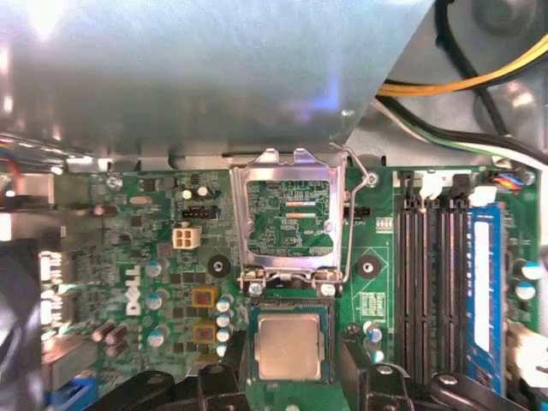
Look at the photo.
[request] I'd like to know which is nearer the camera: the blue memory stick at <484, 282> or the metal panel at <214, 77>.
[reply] The metal panel
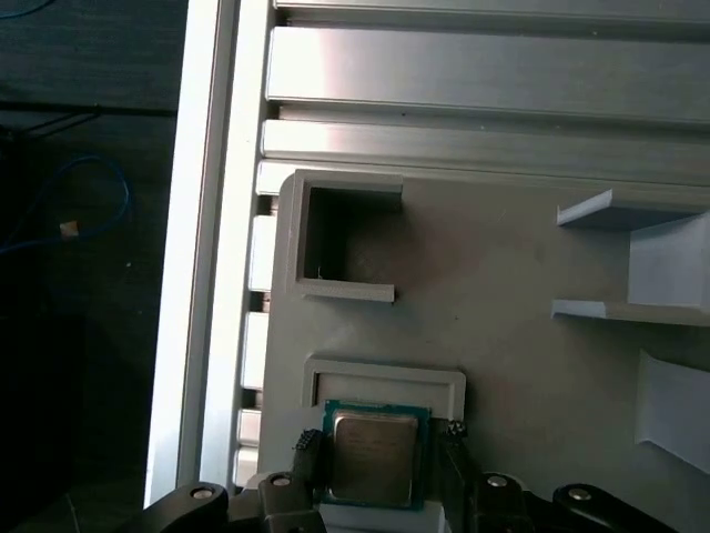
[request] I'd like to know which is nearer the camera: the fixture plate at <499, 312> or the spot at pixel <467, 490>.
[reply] The spot at pixel <467, 490>
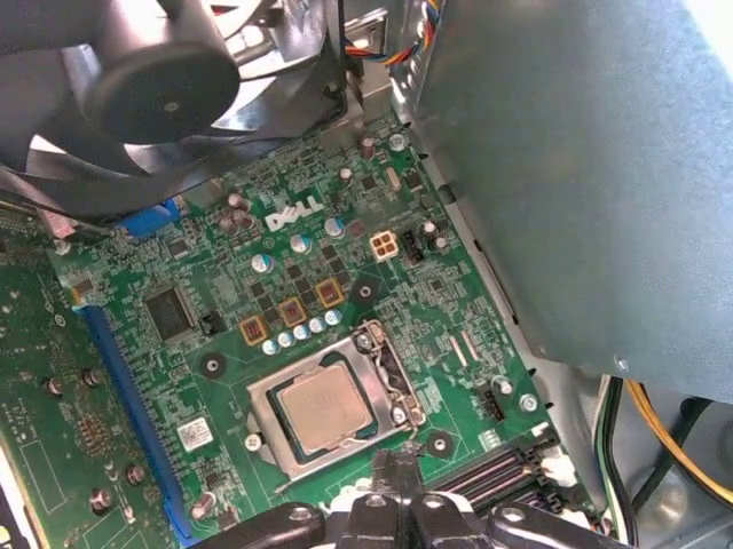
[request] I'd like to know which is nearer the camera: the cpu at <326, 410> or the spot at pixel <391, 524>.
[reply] The spot at pixel <391, 524>
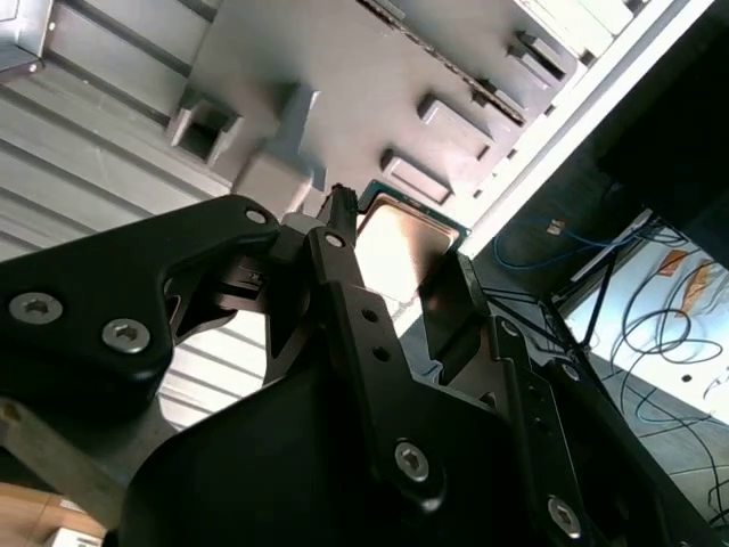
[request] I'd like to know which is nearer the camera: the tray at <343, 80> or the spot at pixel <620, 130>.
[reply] The tray at <343, 80>
